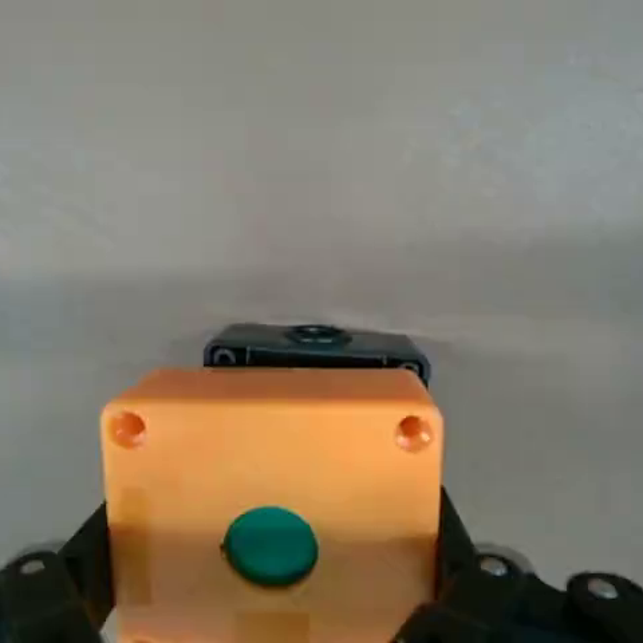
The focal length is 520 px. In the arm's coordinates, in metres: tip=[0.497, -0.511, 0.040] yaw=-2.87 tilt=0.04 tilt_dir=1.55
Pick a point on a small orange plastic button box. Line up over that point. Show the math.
Small orange plastic button box: pixel (272, 504)
Where the gripper would land: (284, 497)
Error right in the image ≈ 0.001 m
Error up in the image ≈ 0.018 m
Image right, in the arm's axes = (cos(yaw), sin(yaw)) = (cos(-2.87), sin(-2.87)) = (-0.963, -0.268)
Image up, in the arm's axes = (-sin(yaw), cos(yaw)) = (0.268, -0.963)
Move = error right × image right + error up × image up = 0.001 × (-0.963, -0.268) + 0.018 × (0.268, -0.963) = (0.004, -0.018) m
New position = tip + move = (0.497, -0.511) + (0.004, -0.018) = (0.501, -0.529) m
Length of the move = √(0.004² + (-0.018)²) = 0.018 m
Already lined up (within 0.02 m)? 0.018 < 0.02, so yes
